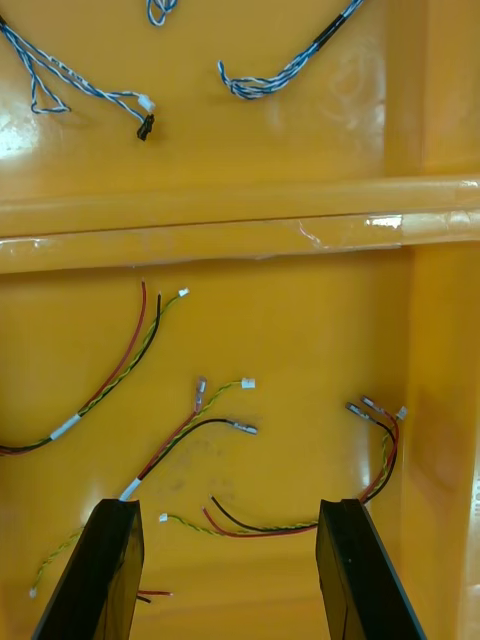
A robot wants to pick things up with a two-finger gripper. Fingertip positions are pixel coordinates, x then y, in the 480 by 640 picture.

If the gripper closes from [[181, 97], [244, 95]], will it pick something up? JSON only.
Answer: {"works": false, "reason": "misses"}

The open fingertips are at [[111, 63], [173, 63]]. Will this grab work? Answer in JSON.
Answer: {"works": false, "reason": "misses"}

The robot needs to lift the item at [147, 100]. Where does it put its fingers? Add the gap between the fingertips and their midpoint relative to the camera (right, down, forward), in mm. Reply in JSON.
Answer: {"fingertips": [[116, 126], [179, 127]], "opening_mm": 35, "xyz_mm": [-47, -108, 221]}

